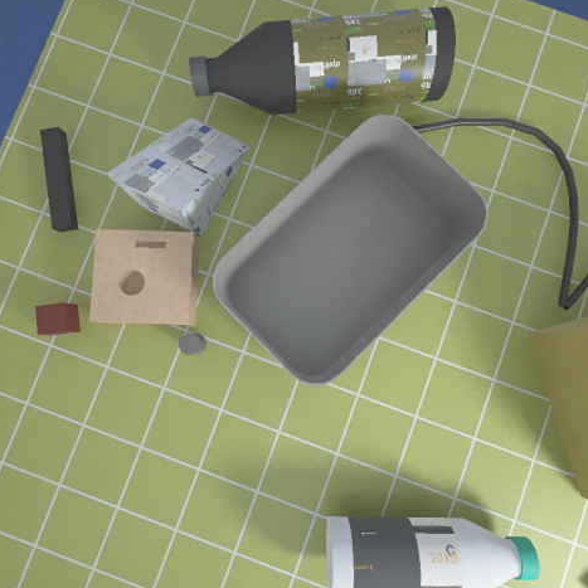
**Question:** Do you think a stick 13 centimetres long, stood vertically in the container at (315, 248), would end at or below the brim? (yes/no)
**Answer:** No.

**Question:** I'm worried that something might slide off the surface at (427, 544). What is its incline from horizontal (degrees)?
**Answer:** 43

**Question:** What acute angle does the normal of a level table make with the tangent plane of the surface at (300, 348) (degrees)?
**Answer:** 90

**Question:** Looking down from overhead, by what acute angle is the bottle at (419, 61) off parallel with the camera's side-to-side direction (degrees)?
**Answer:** 5

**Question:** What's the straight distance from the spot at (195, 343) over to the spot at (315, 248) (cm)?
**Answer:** 13

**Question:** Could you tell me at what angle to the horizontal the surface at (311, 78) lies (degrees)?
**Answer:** 47

